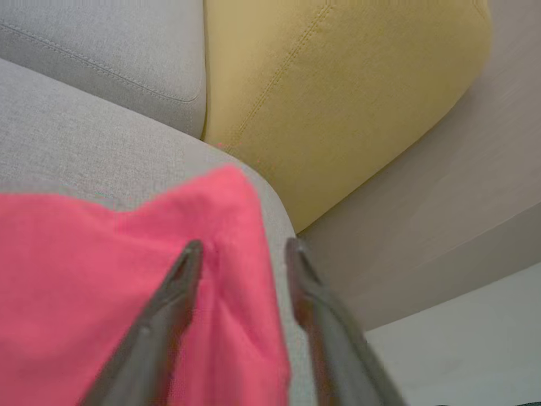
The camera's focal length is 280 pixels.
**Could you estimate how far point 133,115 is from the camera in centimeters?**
30.3cm

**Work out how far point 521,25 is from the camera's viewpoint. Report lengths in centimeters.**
45.7cm

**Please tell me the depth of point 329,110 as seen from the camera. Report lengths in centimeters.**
42.7cm

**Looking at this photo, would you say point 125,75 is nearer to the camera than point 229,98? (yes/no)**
Yes

